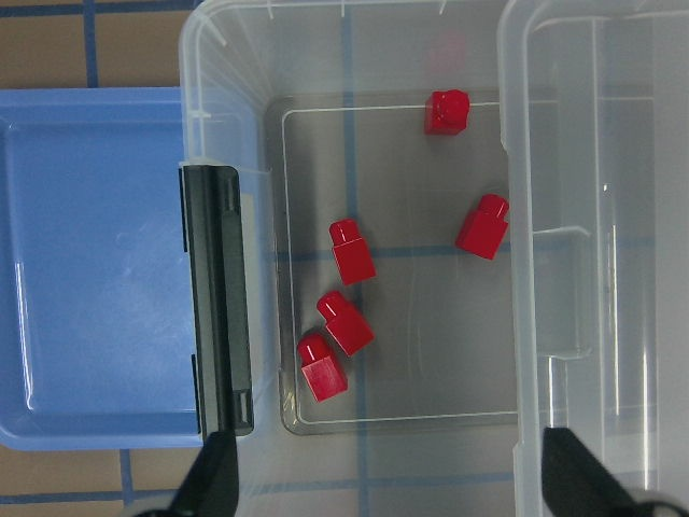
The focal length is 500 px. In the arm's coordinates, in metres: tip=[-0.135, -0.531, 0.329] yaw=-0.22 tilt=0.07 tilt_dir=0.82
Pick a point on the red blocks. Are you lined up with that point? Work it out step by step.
Red blocks: pixel (345, 321)
Spot straight below the gripper: (352, 303)
Error right in the image ≈ -0.007 m
Error up in the image ≈ -0.014 m
Image right, in the arm's axes = (cos(yaw), sin(yaw)) = (cos(-0.22), sin(-0.22)) = (0.976, -0.218)
Image up, in the arm's axes = (-sin(yaw), cos(yaw)) = (0.218, 0.976)
Move = error right · image right + error up · image up = -0.007 · (0.976, -0.218) + (-0.014) · (0.218, 0.976) = (-0.010, -0.012) m
Target = tip + move = (-0.135, -0.531) + (-0.010, -0.012) = (-0.145, -0.543) m
Distance to move = √((-0.010)² + (-0.012)²) = 0.016 m
Lined up (within 0.02 m)? 0.016 < 0.02, so yes
